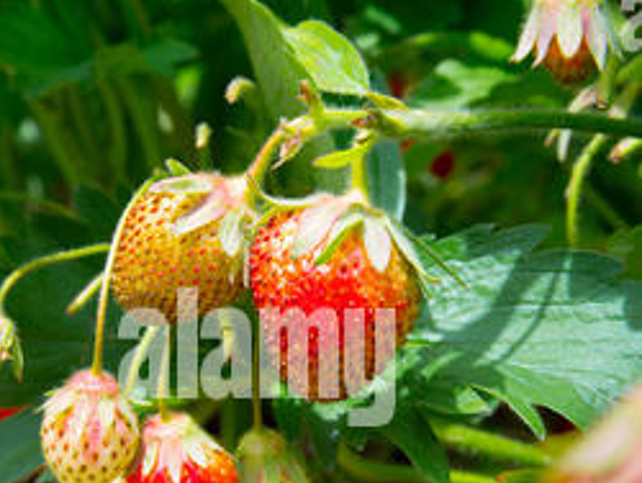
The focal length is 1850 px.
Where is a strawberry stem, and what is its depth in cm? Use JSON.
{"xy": [106, 289], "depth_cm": 34.9}
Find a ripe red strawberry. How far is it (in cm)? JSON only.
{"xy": [332, 294], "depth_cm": 32.6}
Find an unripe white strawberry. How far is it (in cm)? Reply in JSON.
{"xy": [88, 432], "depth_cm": 34.5}
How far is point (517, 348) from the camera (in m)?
0.36
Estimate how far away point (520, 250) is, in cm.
36.8
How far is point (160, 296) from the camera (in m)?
0.35
